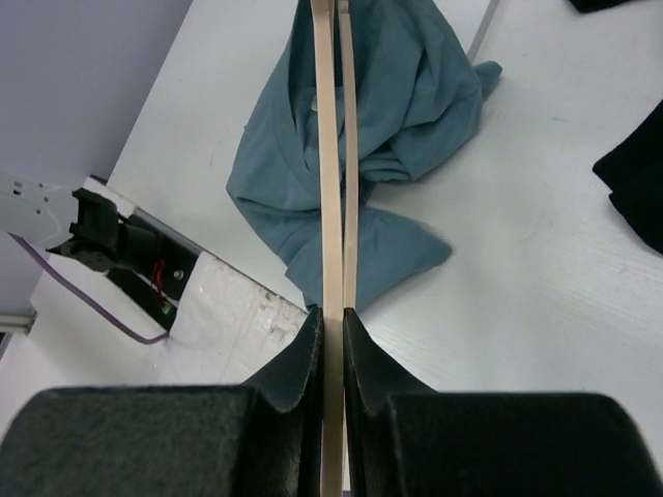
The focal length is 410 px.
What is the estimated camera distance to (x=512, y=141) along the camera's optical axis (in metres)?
0.387

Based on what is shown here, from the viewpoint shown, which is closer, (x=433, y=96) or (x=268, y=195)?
(x=433, y=96)

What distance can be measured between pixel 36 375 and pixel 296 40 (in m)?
0.736

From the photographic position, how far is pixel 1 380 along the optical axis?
77.2cm

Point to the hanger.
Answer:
[333, 155]

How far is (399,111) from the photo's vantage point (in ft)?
1.166

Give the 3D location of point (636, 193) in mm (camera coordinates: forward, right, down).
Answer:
(308, 227, -47)

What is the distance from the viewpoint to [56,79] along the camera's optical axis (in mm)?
681

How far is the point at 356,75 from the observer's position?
1.198 ft

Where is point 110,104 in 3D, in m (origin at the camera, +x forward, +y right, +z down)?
(0.756, -0.430, -0.283)

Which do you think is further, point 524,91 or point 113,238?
point 113,238

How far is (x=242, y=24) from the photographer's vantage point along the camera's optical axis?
2.145 feet

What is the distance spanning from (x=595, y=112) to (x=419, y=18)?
175 millimetres

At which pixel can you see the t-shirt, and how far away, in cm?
[414,104], 35.7 cm

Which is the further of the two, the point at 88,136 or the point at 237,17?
the point at 88,136

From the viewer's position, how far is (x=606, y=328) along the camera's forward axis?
315mm

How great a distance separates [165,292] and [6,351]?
47.3 cm

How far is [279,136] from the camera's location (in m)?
0.374

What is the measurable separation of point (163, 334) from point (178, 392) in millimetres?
587
